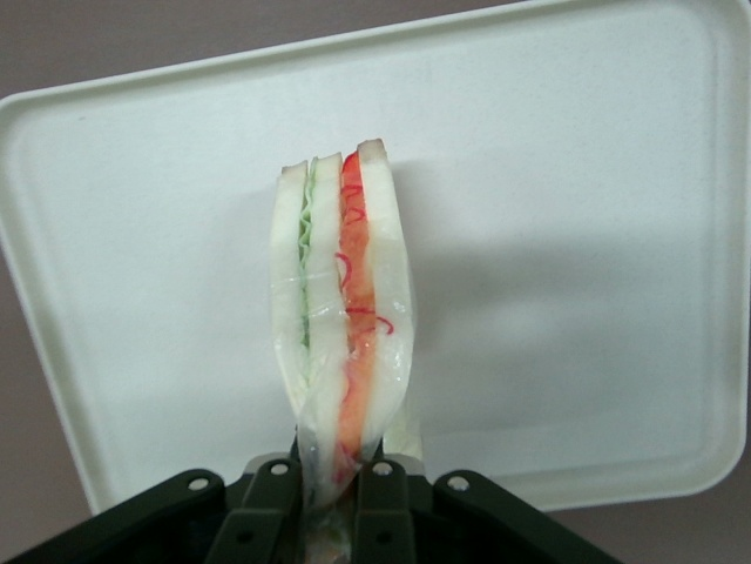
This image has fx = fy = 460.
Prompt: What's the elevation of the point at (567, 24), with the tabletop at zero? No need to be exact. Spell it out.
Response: Zero centimetres

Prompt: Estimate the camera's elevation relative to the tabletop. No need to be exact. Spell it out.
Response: Twenty-four centimetres

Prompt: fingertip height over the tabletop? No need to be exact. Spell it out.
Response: Nine centimetres

